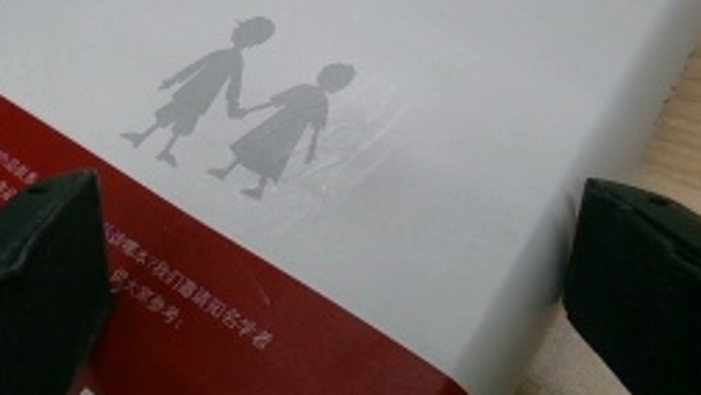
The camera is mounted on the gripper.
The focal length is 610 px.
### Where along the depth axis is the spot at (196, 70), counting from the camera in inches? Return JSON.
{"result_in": 4.5}

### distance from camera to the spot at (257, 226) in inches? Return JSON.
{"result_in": 3.7}

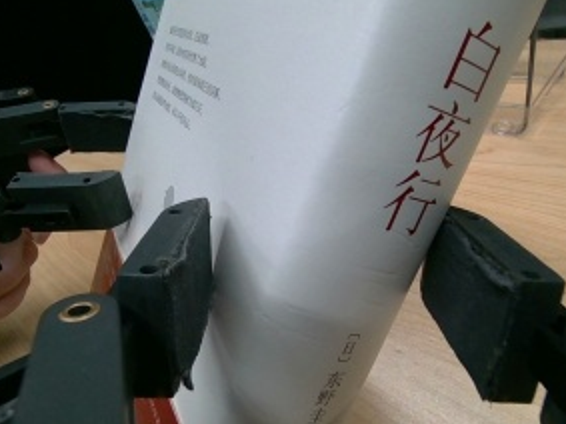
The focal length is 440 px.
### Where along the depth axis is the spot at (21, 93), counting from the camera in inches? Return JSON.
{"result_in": 8.4}

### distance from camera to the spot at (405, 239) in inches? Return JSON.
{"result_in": 2.9}

